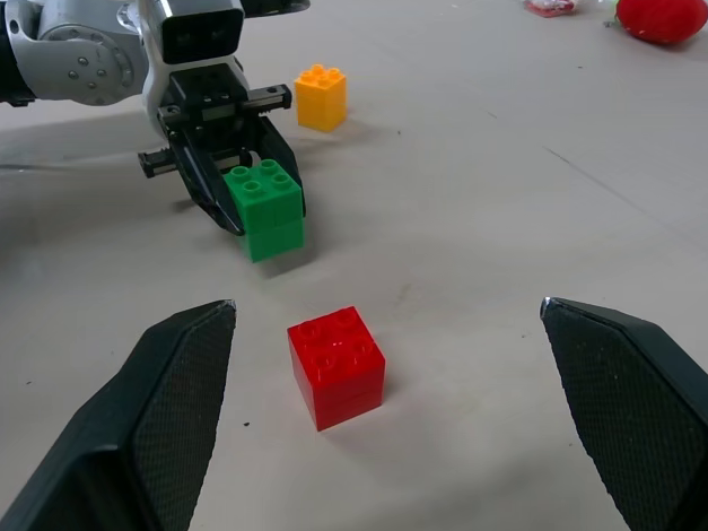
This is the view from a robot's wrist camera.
Depth to the spot at x=344, y=172, please. Use m. 0.317 metres
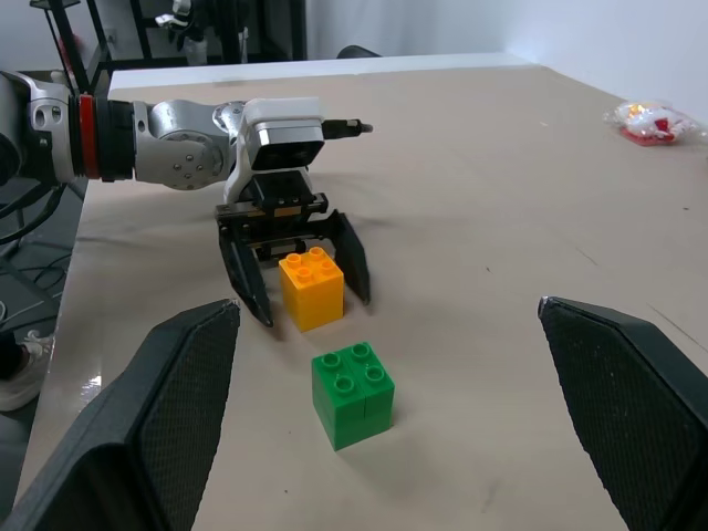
Depth to the spot at x=132, y=237, please. Use m. 0.350 metres
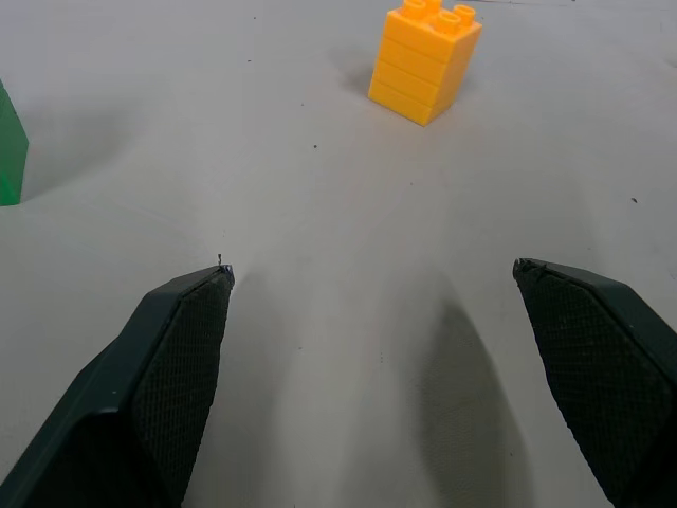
Depth to the spot at x=168, y=469, please. Use m. 0.063 metres
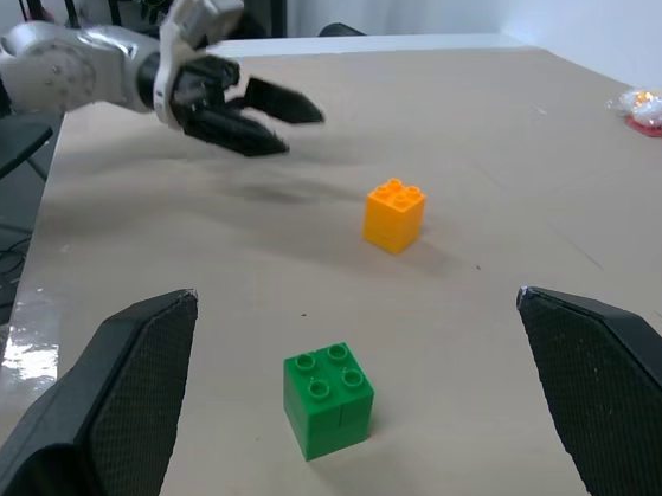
Depth to the spot at x=464, y=200, please. Use m. 0.405 metres
